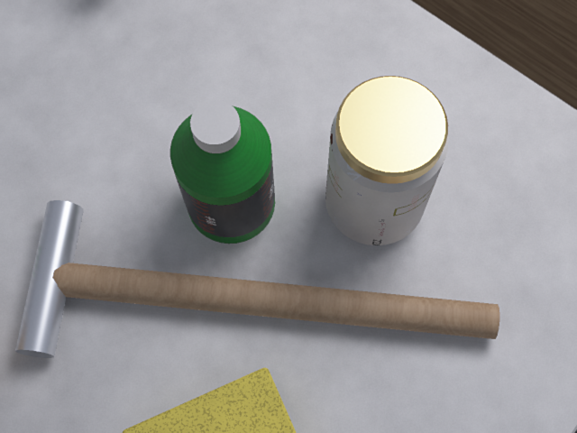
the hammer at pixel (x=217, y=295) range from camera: 59.4cm
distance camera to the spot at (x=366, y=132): 52.0cm
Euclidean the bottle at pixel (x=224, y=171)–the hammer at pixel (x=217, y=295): 10.2cm
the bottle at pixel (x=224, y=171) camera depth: 53.6cm
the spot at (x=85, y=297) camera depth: 60.4cm
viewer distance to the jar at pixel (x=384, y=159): 51.3cm
